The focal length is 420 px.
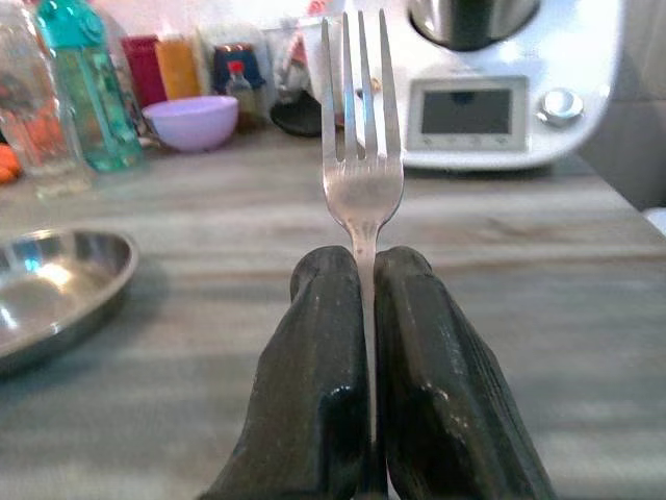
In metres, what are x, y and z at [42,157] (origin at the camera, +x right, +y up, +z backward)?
(-0.331, 0.098, -0.481)

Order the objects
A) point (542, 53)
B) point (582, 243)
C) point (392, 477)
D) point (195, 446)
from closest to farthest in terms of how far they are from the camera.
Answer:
point (392, 477)
point (195, 446)
point (582, 243)
point (542, 53)

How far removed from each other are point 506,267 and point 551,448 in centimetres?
14.0

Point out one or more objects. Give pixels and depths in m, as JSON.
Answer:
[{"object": "upright fork", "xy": [362, 188], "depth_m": 0.123}]

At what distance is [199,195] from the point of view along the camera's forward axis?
0.459m

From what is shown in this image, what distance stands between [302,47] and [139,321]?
20.33 inches

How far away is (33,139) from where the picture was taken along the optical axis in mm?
470

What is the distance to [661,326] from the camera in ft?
0.741

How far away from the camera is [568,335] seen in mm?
224

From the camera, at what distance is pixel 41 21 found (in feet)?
1.600

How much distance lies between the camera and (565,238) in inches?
12.50

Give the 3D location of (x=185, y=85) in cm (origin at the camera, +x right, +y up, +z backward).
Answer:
(-23.8, 25.6, -68.4)

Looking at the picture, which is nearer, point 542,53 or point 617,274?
point 617,274

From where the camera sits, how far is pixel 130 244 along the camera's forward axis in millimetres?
294

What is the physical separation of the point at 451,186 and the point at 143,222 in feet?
0.993

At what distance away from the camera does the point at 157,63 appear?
2.198ft

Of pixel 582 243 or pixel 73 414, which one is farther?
pixel 582 243

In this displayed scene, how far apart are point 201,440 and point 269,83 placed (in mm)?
624
